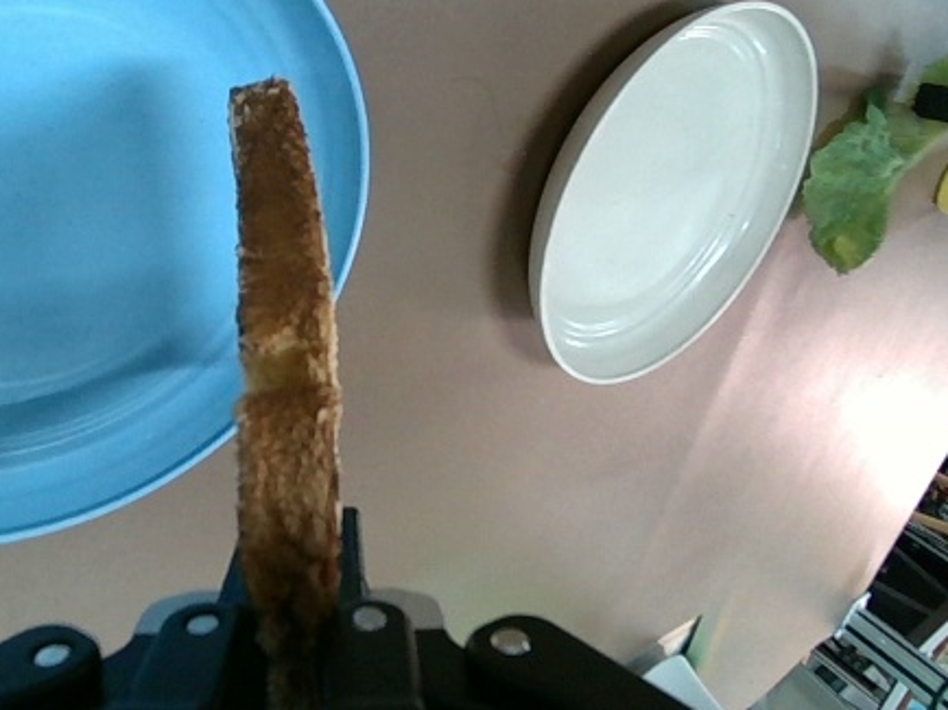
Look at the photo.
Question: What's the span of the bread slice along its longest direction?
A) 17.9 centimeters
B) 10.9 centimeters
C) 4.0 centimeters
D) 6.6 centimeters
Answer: B)

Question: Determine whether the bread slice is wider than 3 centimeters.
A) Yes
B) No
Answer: B)

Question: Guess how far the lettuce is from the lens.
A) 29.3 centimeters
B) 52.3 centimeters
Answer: B)

